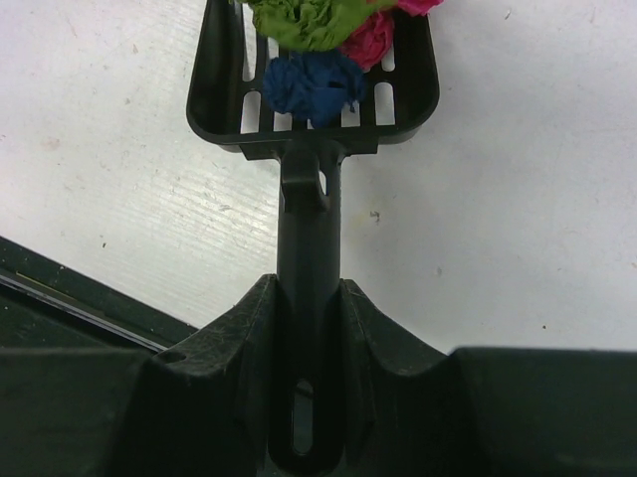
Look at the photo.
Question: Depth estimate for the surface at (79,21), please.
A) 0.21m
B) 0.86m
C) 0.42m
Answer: A

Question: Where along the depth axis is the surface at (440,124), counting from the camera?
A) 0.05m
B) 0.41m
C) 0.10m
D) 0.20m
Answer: D

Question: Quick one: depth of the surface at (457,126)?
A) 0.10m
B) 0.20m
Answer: B

